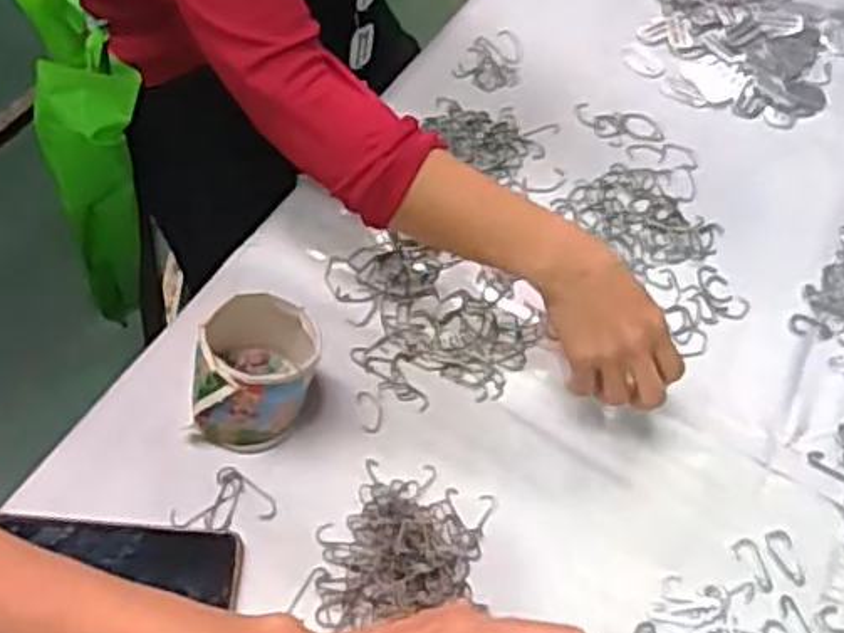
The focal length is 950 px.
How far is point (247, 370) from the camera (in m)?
0.642
